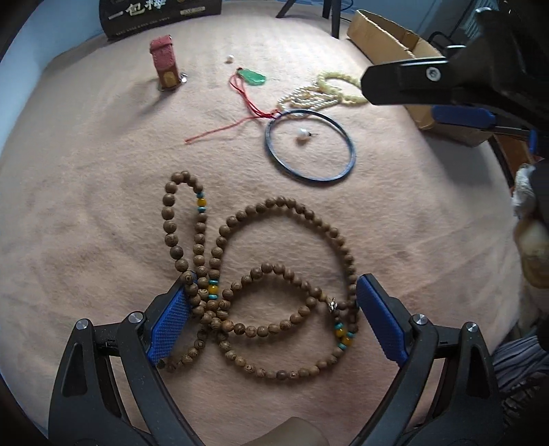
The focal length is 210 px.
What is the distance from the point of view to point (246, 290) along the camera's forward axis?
0.114m

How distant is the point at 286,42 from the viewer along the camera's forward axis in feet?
0.716

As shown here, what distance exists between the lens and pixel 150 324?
0.217 ft

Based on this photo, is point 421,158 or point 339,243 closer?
point 339,243

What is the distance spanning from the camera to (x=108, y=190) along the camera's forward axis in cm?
12.3

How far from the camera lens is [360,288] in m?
0.105

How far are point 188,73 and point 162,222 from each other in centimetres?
16.5

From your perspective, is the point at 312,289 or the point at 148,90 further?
the point at 148,90

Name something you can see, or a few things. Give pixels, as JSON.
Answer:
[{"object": "wooden bead necklace", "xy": [274, 263]}, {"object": "brown wooden bead strand", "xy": [274, 308]}]

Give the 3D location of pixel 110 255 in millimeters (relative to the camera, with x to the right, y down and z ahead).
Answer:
(-112, 26, 110)

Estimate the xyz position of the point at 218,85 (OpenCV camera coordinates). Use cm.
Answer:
(-5.4, -12.5, 16.9)

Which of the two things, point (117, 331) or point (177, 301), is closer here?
point (117, 331)

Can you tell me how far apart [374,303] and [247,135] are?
5.44 inches

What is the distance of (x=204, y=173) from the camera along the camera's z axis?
5.35 inches

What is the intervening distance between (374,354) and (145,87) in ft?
1.024

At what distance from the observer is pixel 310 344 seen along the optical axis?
4.22 inches

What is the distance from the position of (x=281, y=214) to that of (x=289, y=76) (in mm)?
154

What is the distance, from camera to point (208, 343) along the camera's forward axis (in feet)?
0.332
